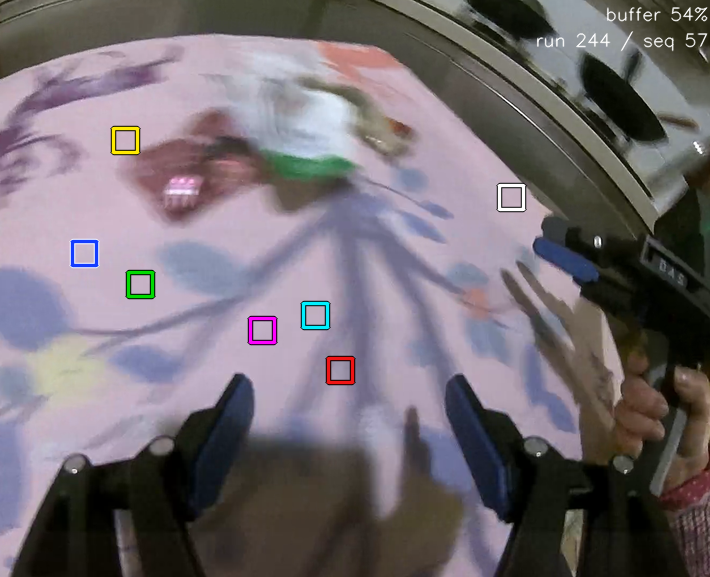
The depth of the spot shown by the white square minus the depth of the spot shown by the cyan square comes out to 17.1 centimeters.
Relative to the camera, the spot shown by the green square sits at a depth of 12.1 centimeters.
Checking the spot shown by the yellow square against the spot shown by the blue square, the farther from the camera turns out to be the spot shown by the yellow square.
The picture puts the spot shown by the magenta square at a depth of 13.8 centimeters.
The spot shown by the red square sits 14.6 centimeters from the camera.
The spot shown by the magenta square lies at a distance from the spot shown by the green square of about 5.9 centimeters.
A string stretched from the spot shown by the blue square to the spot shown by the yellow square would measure 8.8 centimeters.
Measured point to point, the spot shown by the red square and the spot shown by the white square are 28.8 centimeters apart.
